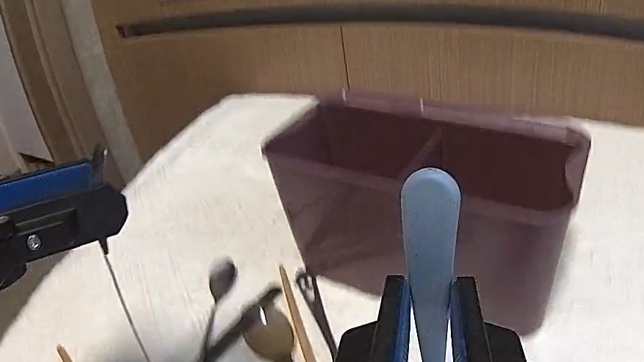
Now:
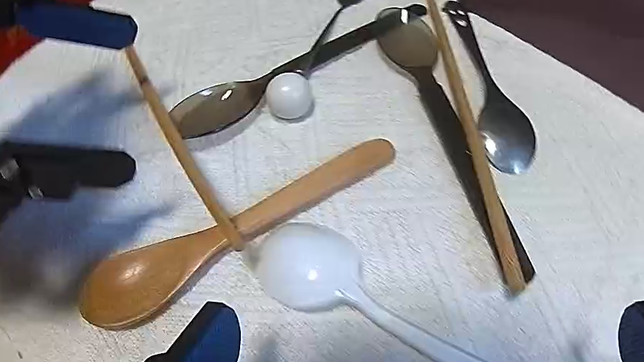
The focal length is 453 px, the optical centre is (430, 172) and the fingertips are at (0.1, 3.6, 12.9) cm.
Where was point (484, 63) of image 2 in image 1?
[330, 334]
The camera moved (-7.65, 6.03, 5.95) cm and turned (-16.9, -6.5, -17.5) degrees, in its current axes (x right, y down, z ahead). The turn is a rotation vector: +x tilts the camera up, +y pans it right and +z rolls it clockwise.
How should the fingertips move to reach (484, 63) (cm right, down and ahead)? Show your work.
Same point in image 1: (330, 334)
Lens distortion: too large to triangulate
Depth ≈ 23.7 cm
Right of the camera ≈ 2.9 cm
Down from the camera ≈ -5.9 cm
From the fingertips = (right, down, depth) - fingertips = (2.9, -5.9, 23.7) - (0.1, 3.6, 12.9) = (2.8, -9.5, 10.8) cm
Would closing now pinch that exact spot? no
